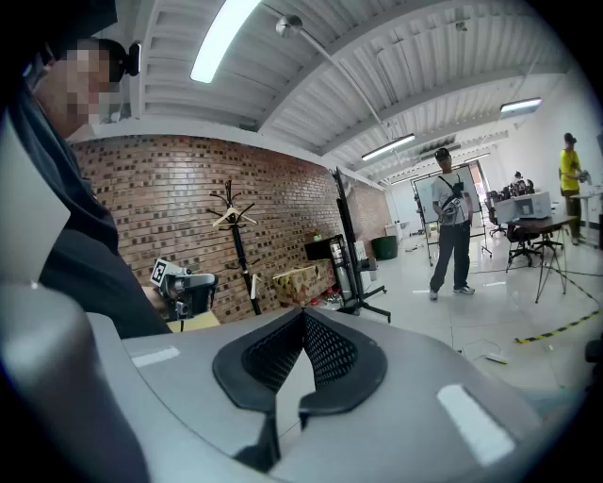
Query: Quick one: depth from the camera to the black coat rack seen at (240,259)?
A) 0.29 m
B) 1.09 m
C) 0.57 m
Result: B) 1.09 m
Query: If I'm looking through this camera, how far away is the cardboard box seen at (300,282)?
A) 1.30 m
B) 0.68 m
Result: A) 1.30 m
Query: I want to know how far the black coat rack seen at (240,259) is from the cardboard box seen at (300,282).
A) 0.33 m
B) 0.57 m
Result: B) 0.57 m
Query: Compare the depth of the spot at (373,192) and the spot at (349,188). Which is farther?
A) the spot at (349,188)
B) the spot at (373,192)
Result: B) the spot at (373,192)
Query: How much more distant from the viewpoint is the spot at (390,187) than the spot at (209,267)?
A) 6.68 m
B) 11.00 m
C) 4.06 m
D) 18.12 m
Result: C) 4.06 m
